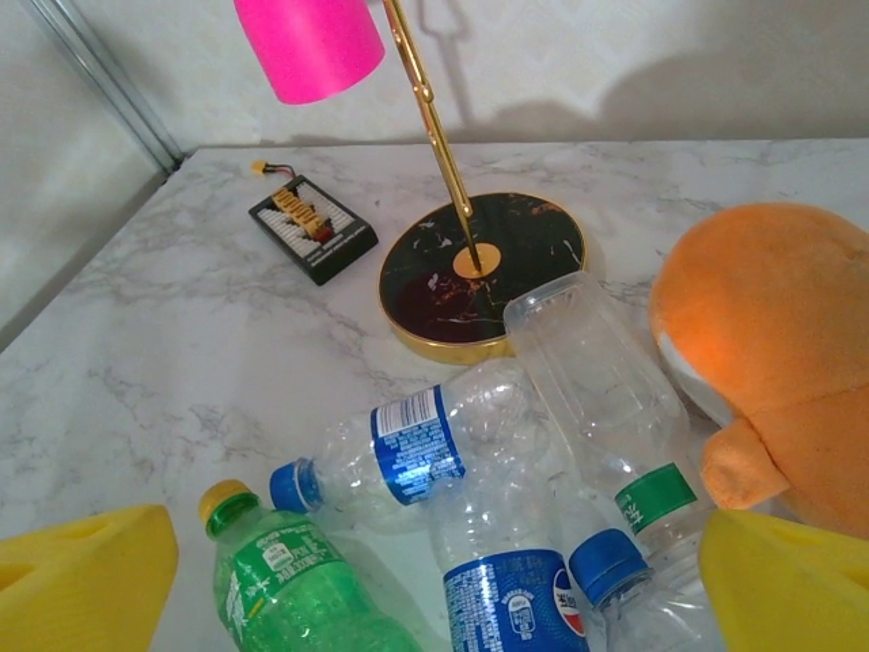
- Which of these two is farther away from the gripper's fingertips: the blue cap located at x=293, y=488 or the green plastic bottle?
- The blue cap
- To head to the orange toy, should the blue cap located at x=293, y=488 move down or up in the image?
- Up
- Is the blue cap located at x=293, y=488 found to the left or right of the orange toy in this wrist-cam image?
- Left
